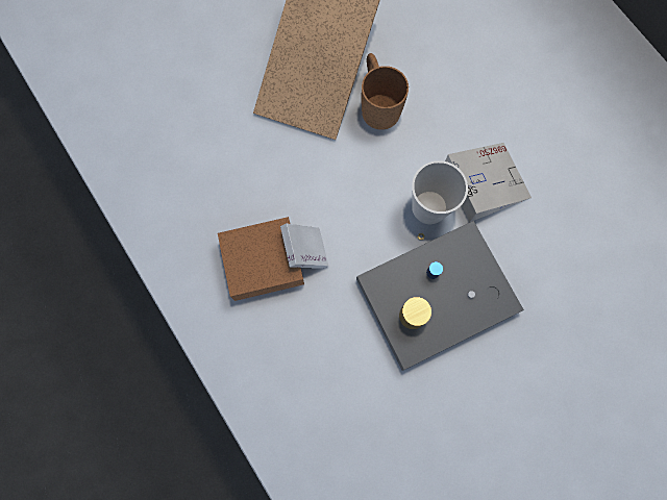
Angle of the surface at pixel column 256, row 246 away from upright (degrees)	90
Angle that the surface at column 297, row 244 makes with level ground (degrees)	52
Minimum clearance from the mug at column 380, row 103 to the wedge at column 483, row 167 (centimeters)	9.9
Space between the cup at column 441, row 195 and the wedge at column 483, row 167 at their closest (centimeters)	1.4
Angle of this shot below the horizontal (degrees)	76
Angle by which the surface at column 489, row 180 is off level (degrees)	24
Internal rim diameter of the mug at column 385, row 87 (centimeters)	6.6
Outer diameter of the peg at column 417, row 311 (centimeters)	3.9
